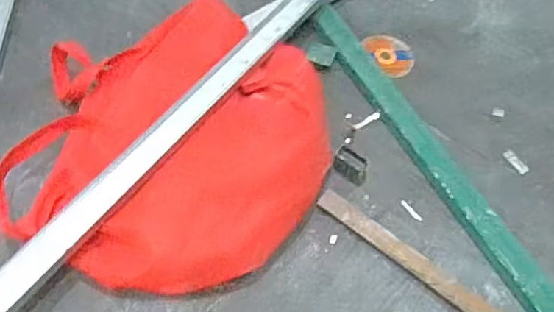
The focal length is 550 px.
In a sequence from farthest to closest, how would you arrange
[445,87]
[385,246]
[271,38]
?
[445,87]
[271,38]
[385,246]

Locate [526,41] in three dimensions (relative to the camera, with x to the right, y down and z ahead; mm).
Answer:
(389, -180, 883)

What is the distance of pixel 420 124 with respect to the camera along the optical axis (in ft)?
2.453

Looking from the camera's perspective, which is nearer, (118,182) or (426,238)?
(118,182)

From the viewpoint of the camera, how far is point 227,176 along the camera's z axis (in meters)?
0.593

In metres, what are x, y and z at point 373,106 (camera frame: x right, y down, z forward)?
(0.132, -0.069, 0.766)

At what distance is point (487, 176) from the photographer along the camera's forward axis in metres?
0.745

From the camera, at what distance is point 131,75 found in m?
0.694

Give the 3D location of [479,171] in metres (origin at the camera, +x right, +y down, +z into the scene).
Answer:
(0.267, 0.021, 0.749)

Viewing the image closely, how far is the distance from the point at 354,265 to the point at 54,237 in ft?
1.100

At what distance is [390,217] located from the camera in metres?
0.696

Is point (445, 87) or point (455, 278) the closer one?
point (455, 278)

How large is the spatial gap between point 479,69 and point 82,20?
60.0cm

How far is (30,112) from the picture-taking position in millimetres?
719

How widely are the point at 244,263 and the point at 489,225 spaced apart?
30.3 cm

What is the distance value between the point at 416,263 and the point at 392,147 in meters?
0.160

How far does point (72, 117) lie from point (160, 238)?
0.215 meters

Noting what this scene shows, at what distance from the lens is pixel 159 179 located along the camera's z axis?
594mm

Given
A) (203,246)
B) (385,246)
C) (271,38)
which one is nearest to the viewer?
(203,246)

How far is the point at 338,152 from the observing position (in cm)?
70.1

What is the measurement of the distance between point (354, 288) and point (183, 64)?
0.357 metres

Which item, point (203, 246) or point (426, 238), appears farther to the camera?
point (426, 238)

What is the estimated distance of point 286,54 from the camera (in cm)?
74.7
